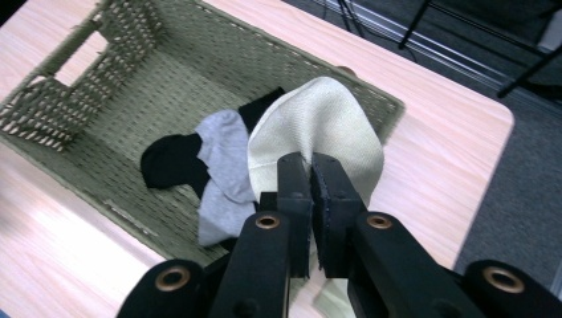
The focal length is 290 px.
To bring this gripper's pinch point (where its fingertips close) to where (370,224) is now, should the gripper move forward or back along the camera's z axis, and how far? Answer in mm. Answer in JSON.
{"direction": "back", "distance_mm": 40}

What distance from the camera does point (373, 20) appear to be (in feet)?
3.928

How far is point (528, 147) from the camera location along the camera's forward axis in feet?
3.385

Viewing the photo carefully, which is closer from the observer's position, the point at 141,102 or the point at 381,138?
the point at 381,138

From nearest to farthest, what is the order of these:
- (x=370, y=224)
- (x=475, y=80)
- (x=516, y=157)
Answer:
(x=370, y=224) → (x=516, y=157) → (x=475, y=80)

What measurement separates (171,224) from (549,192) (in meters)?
1.233

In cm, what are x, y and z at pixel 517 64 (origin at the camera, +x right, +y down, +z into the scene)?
(93.8, -37.4, 113.1)

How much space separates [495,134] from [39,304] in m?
0.662

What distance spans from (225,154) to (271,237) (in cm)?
33.2

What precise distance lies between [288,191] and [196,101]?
38.5 centimetres

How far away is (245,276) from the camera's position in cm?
5.5

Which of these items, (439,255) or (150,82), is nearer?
(439,255)

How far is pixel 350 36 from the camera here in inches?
18.14

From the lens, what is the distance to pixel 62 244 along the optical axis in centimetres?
39.3

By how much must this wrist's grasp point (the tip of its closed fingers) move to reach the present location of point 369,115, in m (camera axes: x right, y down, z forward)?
(0.099, -0.058, 0.237)

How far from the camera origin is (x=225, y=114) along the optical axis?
406mm

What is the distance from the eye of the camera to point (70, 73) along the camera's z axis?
1.513 feet

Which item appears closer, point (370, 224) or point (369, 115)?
point (370, 224)

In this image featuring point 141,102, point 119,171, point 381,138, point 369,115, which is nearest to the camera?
point 381,138

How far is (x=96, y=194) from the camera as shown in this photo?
0.314 m

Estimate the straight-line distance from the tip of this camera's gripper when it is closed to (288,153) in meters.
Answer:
0.026

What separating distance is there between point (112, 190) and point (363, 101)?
14.04 inches

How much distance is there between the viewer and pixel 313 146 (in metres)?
0.138

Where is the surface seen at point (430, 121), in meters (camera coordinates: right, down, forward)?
(0.219, -0.055, 0.419)

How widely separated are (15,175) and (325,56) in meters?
0.499

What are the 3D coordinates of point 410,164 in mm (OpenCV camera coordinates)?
(182, 9, 403)

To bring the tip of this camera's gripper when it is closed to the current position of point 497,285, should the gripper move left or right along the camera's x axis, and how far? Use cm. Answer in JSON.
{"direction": "right", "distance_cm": 3.3}
